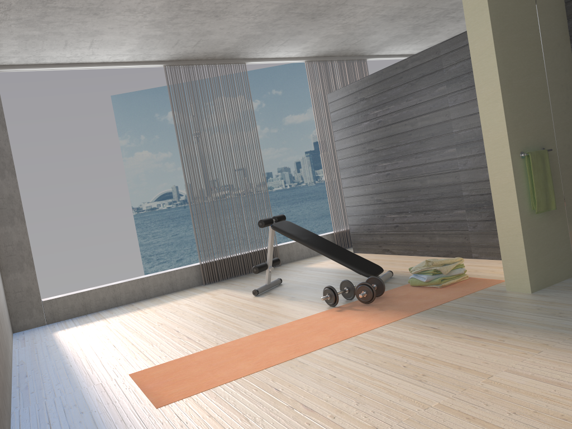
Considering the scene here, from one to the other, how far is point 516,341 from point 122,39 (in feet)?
14.6

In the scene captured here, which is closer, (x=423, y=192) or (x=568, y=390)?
(x=568, y=390)

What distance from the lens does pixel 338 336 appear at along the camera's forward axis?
321 cm

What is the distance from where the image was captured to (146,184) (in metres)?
35.9

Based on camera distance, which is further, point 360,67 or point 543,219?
point 360,67

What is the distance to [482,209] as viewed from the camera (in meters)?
4.72

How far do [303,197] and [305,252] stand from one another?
2897cm

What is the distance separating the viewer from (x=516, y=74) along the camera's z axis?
11.3 ft

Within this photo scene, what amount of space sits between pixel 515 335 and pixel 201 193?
4256mm

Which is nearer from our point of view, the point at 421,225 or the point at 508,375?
the point at 508,375

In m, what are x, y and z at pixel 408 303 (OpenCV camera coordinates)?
(0.92, 0.67, 3.70)

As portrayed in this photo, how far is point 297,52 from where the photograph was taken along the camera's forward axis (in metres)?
6.60

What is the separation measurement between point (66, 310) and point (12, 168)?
1.62 metres

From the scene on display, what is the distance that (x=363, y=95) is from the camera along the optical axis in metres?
5.92

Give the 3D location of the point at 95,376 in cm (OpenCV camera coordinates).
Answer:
(-125, 107, 326)

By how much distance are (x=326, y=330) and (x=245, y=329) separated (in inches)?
27.7

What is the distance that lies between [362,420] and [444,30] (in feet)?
19.9

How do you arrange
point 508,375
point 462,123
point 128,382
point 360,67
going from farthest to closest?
point 360,67, point 462,123, point 128,382, point 508,375

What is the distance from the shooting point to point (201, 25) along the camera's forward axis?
5.00 meters

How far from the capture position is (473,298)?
140 inches

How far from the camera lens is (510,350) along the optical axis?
2512 mm

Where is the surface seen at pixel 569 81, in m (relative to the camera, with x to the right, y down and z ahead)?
(1.70, -0.80, 2.98)

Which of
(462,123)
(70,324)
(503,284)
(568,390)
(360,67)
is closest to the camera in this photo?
(568,390)
